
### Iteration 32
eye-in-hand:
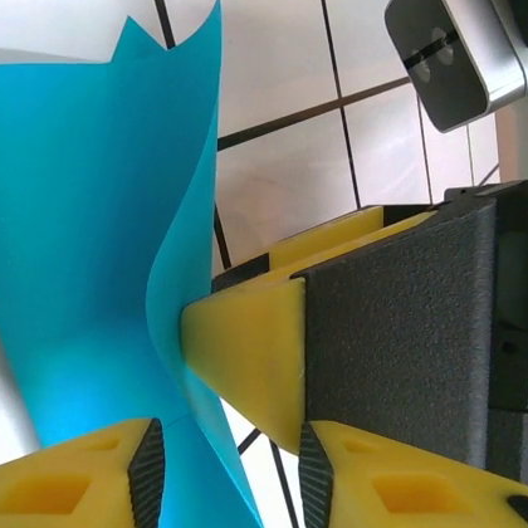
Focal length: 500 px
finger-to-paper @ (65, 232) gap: 0.06 m

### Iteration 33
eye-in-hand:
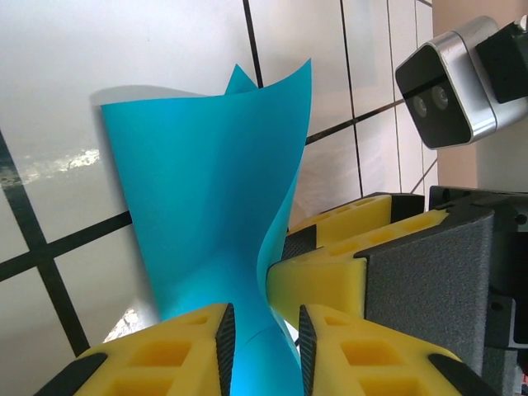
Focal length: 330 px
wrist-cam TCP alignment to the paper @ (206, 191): left by 0.02 m, up by 0.02 m

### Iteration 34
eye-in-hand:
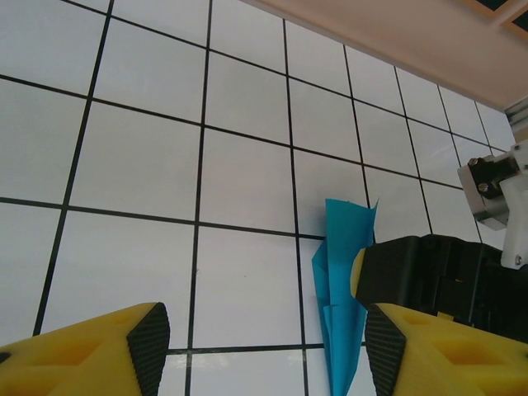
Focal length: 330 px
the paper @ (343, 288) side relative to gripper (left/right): right
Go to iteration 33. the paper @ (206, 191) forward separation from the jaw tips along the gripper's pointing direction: 0.04 m

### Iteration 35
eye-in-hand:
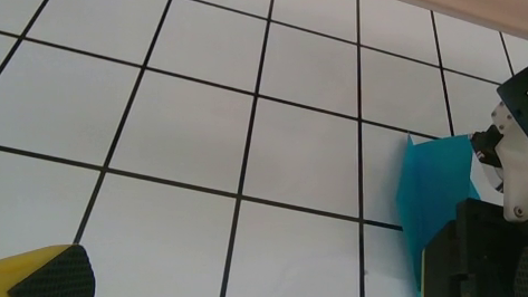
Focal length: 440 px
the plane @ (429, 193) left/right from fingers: right by 0.11 m
